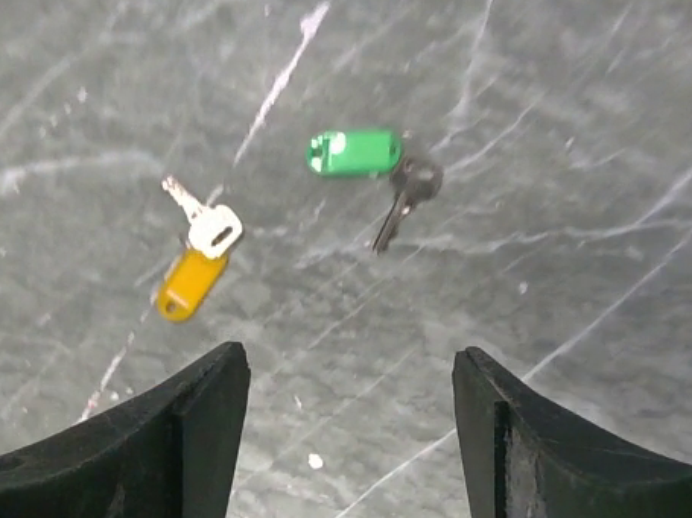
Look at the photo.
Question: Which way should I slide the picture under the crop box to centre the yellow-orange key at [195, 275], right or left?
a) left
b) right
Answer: b

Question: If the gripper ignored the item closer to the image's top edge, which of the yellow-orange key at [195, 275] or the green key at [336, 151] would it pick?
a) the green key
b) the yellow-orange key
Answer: b

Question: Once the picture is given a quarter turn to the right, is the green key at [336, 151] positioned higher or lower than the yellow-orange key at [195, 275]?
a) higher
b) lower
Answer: b

